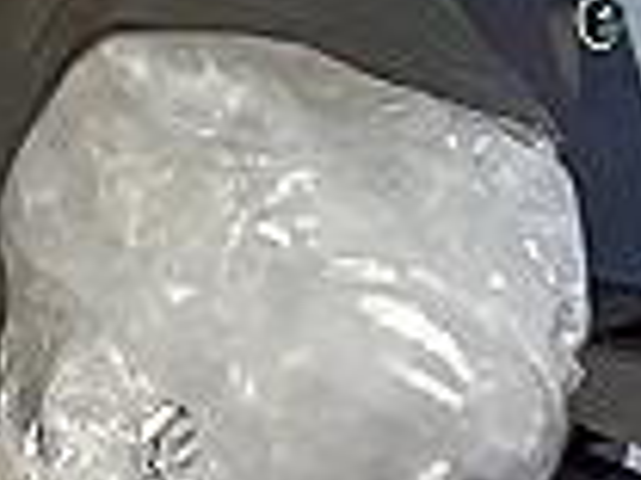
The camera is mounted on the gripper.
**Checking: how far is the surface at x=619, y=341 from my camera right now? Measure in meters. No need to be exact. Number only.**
0.22

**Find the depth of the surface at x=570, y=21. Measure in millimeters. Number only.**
511

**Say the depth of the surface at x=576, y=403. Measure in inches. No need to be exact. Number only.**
8

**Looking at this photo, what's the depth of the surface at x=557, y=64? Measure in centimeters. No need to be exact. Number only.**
50

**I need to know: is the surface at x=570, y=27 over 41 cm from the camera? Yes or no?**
Yes.

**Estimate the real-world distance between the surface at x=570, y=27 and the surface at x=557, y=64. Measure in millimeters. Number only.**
38

